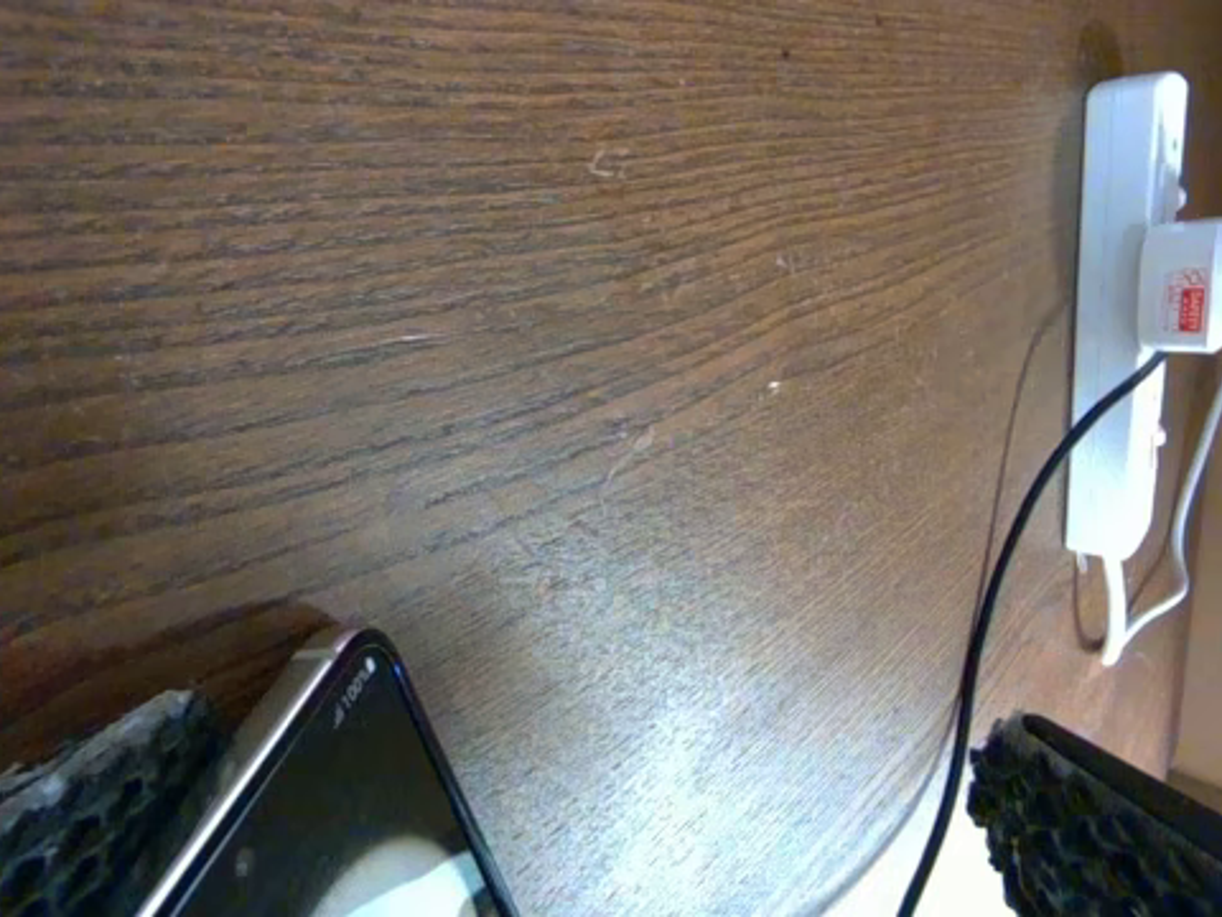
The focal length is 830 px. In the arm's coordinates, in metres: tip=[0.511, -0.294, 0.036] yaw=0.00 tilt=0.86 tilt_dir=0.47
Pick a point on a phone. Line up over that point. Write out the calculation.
Phone: pixel (339, 836)
Where the gripper would land: (405, 662)
Offset right in the image ≈ -0.018 m
Offset up in the image ≈ -0.015 m
Image right, in the arm's axes = (cos(yaw), sin(yaw)) = (cos(0.00), sin(0.00)) = (1.000, 0.000)
Image up, in the arm's axes = (-sin(yaw), cos(yaw)) = (0.000, 1.000)
Move = offset right × image right + offset up × image up = -0.018 × (1.000, 0.000) + (-0.015) × (0.000, 1.000) = (-0.018, -0.015) m
New position = tip + move = (0.511, -0.294) + (-0.018, -0.015) = (0.493, -0.309) m
Length of the move = √((-0.018)² + (-0.015)²) = 0.023 m
Already lined up (within 0.02 m)? 0.023 ≥ 0.02, so no
